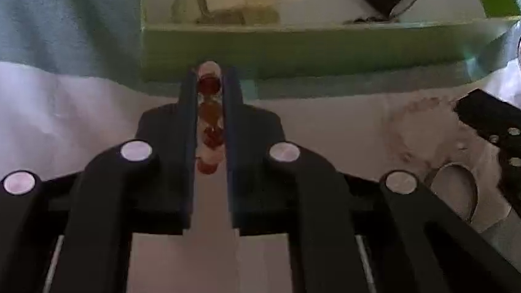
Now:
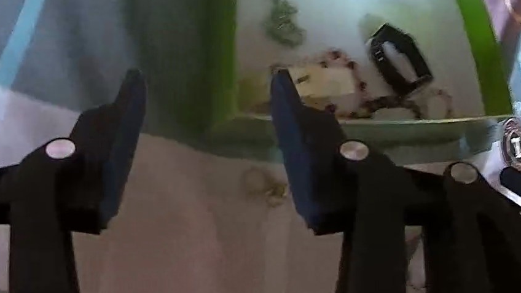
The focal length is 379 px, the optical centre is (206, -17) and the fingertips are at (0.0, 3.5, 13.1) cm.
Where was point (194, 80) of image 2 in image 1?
[132, 16]
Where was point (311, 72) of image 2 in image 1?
out of view
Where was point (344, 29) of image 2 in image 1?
out of view
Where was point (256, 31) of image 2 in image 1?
out of view
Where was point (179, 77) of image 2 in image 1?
[115, 14]
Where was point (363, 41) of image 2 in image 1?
out of view
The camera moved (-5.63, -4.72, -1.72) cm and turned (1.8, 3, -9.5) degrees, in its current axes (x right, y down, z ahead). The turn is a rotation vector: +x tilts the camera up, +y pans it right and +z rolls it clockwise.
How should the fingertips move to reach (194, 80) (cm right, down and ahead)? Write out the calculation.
Match in image 1: (132, 16)
Lens distortion: small
With the camera's turn undone = (132, 16) rotated by (-1.8, -3, 9.5) degrees = (106, 14)
Disparity in x = 106 - 194 = -88 px
Pixels from centre = 106 - 206 = -100 px
Depth = (focal length * move right - pixels from centre * move ahead) / disparity = (379 * (-5.63) - (-100) * (-1.72)) / (-88) = (-2133.77 - 172) / (-88) = -2305.77 / (-88) = 26.2 cm
Right of the camera = (x - centre x) * depth / focal length = (194 - 206) * 26.2 / 379 = -0.8 cm
Down from the camera = (y - centre y) * depth / focal length = (80 - (-17)) * 26.2 / 379 = 6.7 cm
Offset = (right, down, depth) - fingertips = (-0.8, 6.7, 26.2) - (0.0, 3.5, 13.1) = (-0.8, 3.2, 13.1) cm
Between the fingers? no
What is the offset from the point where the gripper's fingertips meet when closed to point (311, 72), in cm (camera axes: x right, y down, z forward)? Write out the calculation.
Match in image 1: out of view, so can't triangulate
Depth by eye: about 22.7 cm
Right of the camera: about 6.6 cm
Down from the camera: about 5.5 cm
Offset = (right, down, depth) - fingertips = (6.6, 5.5, 22.7) - (0.0, 3.5, 13.1) = (6.6, 2.0, 9.6) cm
Between the fingers? no
